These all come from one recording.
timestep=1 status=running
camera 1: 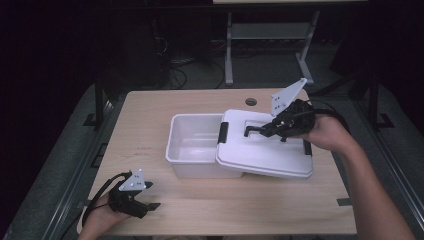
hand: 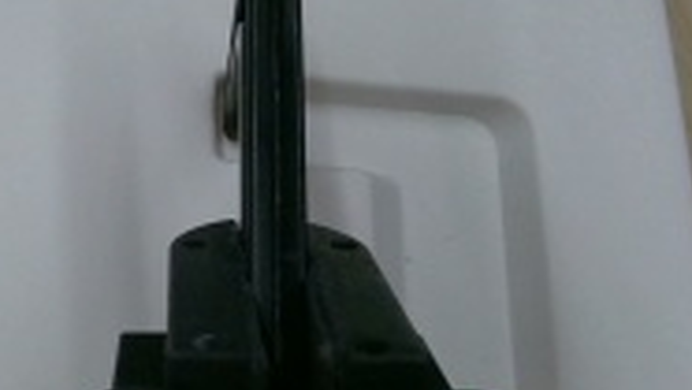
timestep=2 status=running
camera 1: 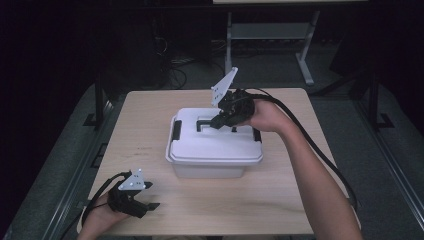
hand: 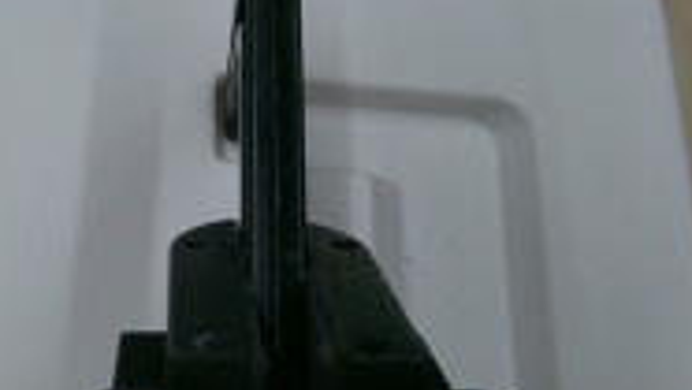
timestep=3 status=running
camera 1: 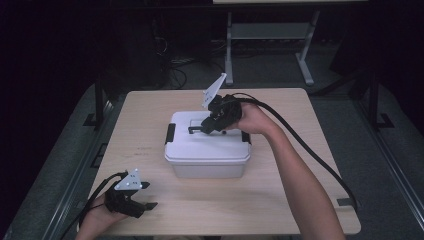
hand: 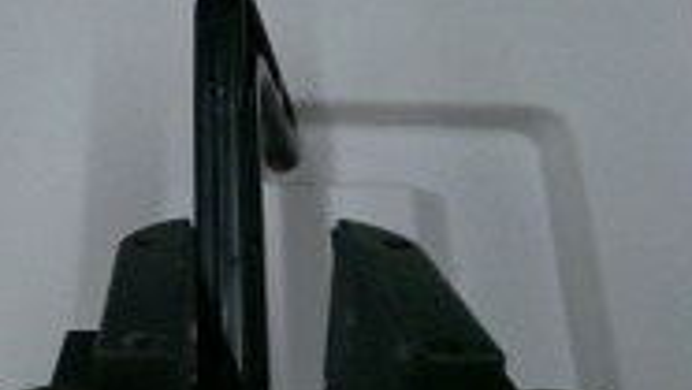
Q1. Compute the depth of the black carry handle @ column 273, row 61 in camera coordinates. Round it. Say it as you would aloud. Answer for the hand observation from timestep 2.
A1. Nine centimetres

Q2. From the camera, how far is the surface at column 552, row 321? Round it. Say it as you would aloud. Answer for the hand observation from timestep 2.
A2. Thirteen centimetres

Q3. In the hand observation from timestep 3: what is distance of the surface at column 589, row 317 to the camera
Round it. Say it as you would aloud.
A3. Fifteen centimetres

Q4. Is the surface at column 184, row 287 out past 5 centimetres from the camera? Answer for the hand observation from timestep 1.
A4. Yes

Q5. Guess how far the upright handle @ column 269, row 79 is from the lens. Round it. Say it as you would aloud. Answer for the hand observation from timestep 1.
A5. Nine centimetres

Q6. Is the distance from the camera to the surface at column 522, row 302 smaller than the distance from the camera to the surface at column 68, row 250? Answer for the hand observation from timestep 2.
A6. No

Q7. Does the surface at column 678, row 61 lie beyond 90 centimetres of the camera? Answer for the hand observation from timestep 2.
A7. No

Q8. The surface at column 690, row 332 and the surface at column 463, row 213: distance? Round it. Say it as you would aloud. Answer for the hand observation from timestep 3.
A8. Four centimetres

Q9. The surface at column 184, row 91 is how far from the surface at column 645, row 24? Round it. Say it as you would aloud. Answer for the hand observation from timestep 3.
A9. Nine centimetres

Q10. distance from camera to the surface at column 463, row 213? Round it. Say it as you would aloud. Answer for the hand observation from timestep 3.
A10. Sixteen centimetres

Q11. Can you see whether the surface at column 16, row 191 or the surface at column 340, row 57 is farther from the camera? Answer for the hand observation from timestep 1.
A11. The surface at column 340, row 57

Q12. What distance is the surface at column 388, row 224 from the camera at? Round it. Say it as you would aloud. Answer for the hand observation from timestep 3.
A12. Fifteen centimetres

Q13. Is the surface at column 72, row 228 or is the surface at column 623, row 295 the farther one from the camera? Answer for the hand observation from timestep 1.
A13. The surface at column 623, row 295

